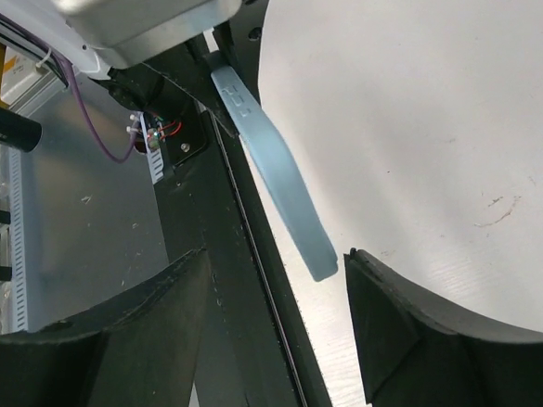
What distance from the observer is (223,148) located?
52.9 centimetres

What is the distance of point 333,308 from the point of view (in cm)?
38.7

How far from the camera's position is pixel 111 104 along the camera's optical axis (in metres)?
0.680

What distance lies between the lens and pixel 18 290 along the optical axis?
0.667m

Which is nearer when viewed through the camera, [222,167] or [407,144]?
[407,144]

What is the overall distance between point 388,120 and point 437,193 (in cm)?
10.4

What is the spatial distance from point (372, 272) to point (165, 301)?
0.063 meters

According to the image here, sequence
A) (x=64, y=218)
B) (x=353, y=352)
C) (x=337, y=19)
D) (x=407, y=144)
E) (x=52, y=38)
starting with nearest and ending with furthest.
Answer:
(x=353, y=352)
(x=407, y=144)
(x=52, y=38)
(x=337, y=19)
(x=64, y=218)

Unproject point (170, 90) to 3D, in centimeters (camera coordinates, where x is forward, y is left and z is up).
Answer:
(53.7, 14.8, 16.6)

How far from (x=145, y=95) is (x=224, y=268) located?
0.266 meters

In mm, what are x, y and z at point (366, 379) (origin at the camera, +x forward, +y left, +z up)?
(118, -32, -59)

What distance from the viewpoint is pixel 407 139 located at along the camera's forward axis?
0.398m

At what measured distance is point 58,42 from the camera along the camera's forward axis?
1.445ft

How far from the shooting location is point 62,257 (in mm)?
632

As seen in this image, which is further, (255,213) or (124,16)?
(255,213)

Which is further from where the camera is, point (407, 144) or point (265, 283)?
point (265, 283)

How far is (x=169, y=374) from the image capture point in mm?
95

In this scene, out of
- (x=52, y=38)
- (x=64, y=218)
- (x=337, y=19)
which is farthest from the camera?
(x=64, y=218)

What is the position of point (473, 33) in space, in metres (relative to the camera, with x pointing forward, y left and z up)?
(0.395, -0.224, 0.188)

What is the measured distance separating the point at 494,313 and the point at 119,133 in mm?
617

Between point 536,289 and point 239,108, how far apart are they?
31.6cm

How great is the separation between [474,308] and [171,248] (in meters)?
0.385

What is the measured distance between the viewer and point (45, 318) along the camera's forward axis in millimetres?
611
